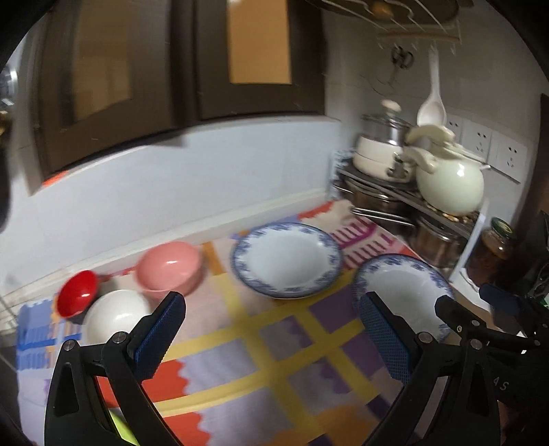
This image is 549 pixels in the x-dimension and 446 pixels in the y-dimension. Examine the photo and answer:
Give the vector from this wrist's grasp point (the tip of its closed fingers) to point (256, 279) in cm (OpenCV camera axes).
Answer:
(-2.7, 4.5, 23.4)

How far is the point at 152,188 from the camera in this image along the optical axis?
35.3 centimetres

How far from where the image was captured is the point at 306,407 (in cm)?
18.7

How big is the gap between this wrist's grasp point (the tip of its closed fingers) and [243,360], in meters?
0.183

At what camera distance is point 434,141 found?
26.1 centimetres

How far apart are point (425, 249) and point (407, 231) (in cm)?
7.6

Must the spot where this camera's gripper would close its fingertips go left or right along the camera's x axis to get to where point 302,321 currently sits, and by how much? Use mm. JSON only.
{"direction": "right", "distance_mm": 46}

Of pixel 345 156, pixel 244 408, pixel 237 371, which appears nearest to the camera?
pixel 244 408

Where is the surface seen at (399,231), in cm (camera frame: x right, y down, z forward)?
(31.5, -0.4, 45.4)

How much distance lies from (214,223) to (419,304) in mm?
442

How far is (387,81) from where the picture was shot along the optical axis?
367 mm

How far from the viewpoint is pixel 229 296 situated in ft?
1.121

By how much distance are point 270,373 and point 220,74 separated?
54.7cm

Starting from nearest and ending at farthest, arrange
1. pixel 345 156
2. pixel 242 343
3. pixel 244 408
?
1. pixel 244 408
2. pixel 242 343
3. pixel 345 156

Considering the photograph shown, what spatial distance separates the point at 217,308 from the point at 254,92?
46.0 centimetres

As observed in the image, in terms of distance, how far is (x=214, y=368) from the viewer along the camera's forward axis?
0.768 ft

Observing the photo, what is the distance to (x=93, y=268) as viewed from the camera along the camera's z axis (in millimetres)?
334

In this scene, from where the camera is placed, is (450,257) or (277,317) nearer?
(277,317)

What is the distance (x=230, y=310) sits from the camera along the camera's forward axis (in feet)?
1.042

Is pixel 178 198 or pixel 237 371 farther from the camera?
pixel 178 198

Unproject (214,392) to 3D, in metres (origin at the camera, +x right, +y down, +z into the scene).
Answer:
(-0.073, 0.202, 0.205)

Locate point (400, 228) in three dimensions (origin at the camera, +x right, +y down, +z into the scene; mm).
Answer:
(314, -12, 449)

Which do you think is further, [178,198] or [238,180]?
[238,180]

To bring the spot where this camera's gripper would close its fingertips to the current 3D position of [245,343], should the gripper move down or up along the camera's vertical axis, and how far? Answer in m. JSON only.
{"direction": "down", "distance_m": 0.121}

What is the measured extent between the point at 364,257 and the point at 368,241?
0.061 meters

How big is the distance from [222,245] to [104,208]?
0.266 metres

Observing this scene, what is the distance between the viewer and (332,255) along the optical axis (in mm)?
402
